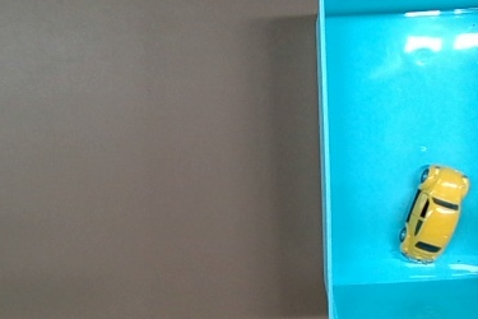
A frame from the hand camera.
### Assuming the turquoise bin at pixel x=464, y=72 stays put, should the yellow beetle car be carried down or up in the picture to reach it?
up

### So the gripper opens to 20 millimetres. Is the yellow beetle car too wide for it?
yep

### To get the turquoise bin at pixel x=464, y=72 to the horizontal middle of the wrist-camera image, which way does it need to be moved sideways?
left

